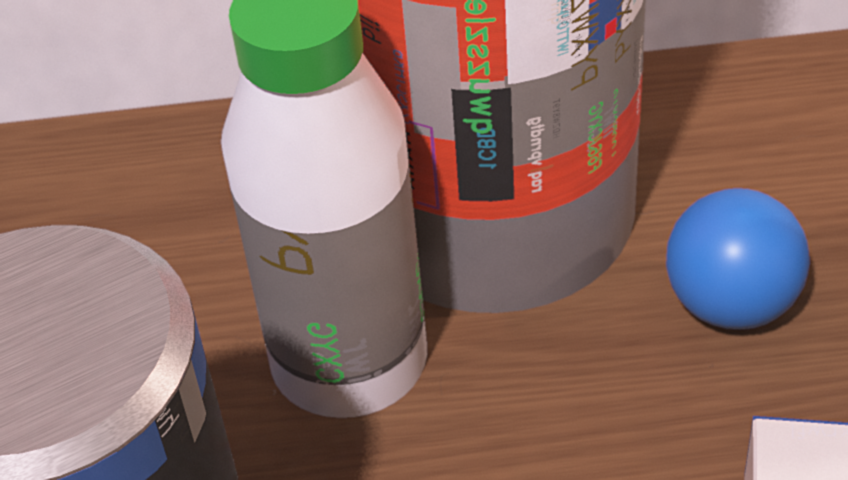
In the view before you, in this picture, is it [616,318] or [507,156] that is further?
[616,318]

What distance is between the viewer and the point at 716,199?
1.426 ft

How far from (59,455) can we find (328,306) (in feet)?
0.411

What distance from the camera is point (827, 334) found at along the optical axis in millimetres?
448

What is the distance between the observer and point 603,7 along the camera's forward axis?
1.286ft

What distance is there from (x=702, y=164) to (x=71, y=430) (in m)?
0.266

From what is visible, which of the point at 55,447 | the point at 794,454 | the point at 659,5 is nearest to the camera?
the point at 55,447

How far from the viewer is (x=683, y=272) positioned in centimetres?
43.3

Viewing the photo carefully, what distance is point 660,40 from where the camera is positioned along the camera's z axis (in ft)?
2.060

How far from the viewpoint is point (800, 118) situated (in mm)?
509

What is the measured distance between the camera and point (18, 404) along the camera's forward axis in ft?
0.965

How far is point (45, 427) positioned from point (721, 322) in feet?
0.695

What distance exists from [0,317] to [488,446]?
16.2 centimetres

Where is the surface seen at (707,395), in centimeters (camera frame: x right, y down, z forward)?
(7.9, 4.3, 43.6)

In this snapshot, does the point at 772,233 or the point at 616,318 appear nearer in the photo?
the point at 772,233

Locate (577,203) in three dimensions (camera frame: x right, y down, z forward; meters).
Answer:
(0.043, -0.010, 0.437)

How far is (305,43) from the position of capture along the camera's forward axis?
0.352m
